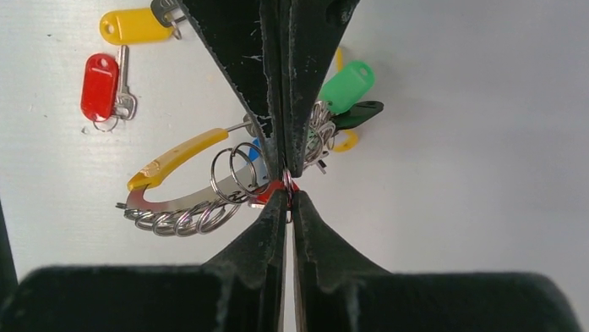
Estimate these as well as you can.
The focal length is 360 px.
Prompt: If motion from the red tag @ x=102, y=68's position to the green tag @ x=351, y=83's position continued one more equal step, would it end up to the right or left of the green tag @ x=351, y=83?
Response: right

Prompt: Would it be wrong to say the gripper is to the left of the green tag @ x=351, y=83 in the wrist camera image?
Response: no

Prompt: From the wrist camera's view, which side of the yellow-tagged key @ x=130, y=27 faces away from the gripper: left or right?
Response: left

